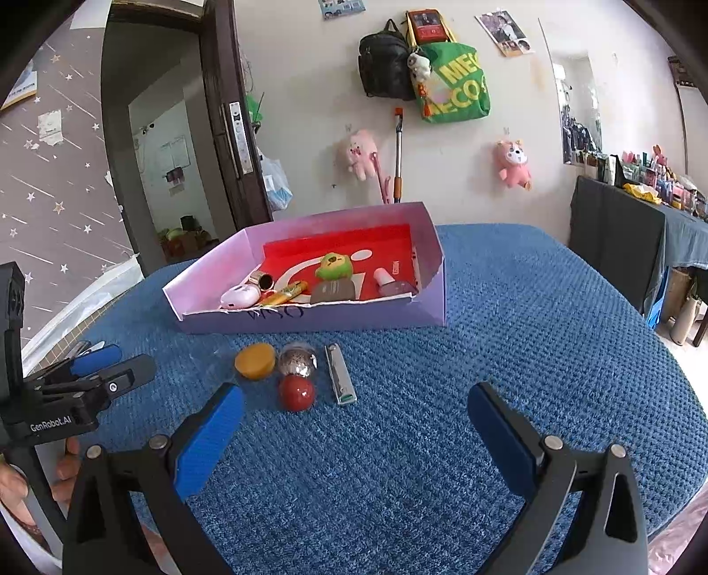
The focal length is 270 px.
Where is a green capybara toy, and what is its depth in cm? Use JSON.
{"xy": [335, 266], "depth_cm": 32.1}
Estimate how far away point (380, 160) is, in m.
1.150
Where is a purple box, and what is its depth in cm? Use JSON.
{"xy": [193, 294], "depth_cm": 32.0}
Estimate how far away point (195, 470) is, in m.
0.063
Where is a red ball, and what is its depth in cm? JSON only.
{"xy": [296, 390], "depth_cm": 17.9}
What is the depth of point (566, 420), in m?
0.127
